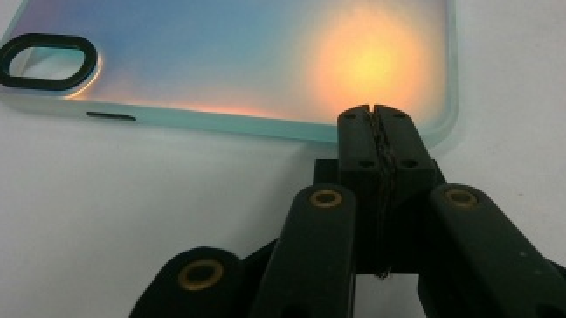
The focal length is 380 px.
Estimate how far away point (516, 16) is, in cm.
13.4
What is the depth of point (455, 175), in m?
0.108
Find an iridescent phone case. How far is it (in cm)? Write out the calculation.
Pixel: (243, 35)
Edge pixels: (16, 16), (454, 55)
Apparent span = √((454 - 16)² + (55 - 16)²) = 440 px
Real span ≈ 14.5 cm
Distance = focal length × real span / apparent span = 380 × 14.5 / 440 = 12.5 cm
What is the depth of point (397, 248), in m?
0.076
